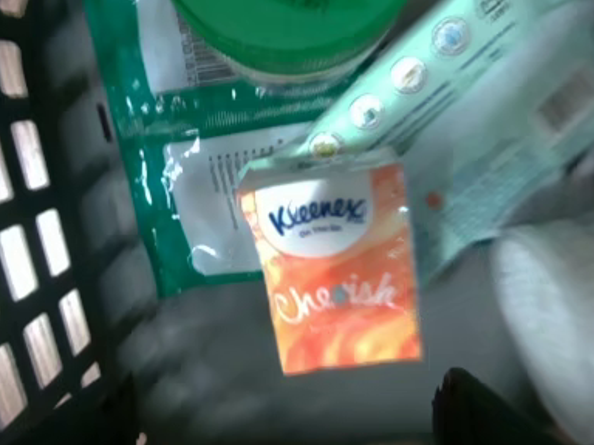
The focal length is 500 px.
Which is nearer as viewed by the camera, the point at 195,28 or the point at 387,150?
the point at 195,28

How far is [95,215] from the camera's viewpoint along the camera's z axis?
21.0 centimetres

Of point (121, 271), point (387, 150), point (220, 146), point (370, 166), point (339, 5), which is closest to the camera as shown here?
point (339, 5)

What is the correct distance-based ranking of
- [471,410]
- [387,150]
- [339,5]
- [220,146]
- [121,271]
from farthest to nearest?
[121,271], [220,146], [387,150], [339,5], [471,410]

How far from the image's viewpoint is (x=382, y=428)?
242 mm

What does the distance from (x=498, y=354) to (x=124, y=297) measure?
6.85 inches

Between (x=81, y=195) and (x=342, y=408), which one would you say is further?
(x=342, y=408)

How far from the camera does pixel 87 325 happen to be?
21.1cm

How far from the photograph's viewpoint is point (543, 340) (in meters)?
0.194

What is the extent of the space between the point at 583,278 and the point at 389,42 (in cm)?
10.7

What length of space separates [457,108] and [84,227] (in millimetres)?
156

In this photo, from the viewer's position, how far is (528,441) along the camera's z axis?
67mm

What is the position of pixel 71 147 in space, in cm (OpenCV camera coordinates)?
(-9.1, -3.0, 20.0)

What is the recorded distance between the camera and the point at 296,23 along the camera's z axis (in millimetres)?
110

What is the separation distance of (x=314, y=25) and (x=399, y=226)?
0.072 m

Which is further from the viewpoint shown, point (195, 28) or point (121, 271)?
point (121, 271)

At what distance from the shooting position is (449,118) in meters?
0.181

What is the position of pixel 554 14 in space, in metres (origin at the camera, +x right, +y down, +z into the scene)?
(0.089, -0.072, 0.174)

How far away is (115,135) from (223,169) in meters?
0.046

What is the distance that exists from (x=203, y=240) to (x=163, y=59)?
0.076 metres

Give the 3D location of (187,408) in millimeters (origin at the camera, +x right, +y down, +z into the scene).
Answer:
(-53, 90, 243)

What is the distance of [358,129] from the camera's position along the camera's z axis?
0.597 ft

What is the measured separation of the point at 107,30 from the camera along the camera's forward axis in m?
0.188
